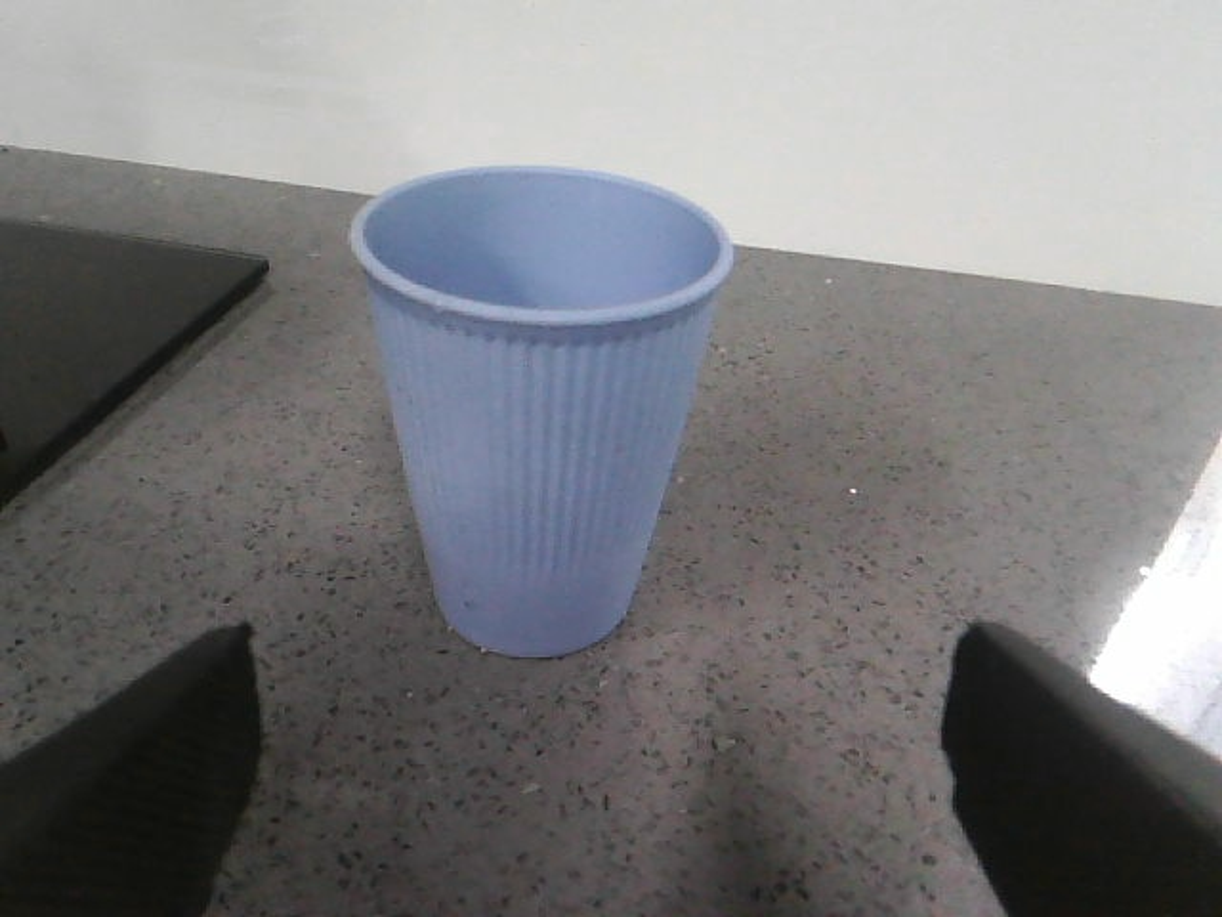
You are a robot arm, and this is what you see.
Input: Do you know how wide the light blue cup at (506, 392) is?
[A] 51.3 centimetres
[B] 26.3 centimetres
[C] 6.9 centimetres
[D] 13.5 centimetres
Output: [C]
